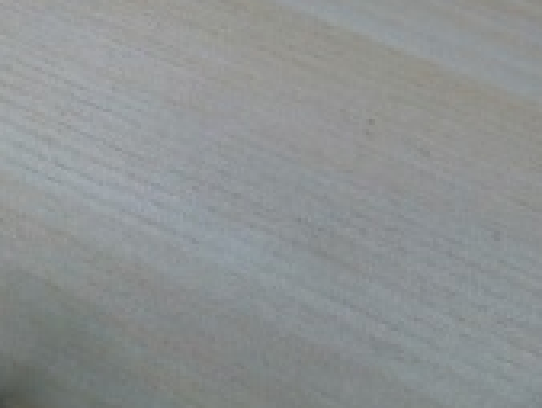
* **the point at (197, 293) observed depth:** 11.2 cm
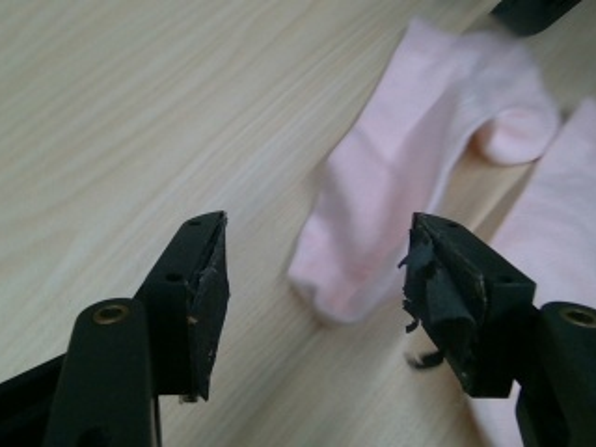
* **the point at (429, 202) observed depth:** 17.5 cm
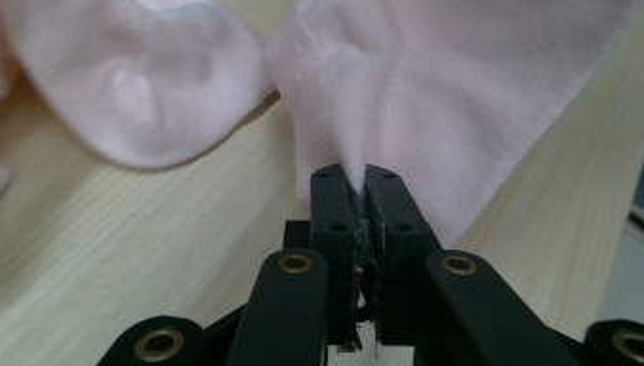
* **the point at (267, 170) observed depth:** 13.9 cm
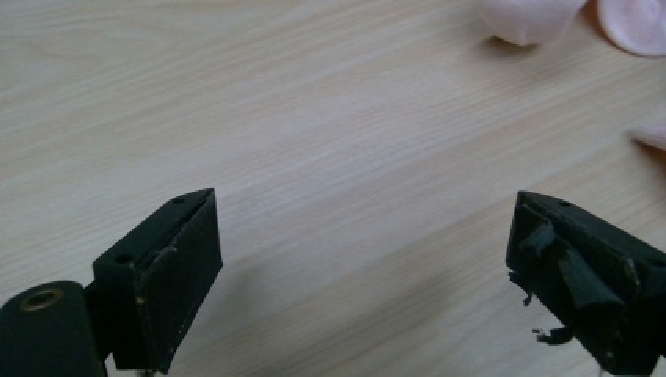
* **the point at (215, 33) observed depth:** 15.7 cm
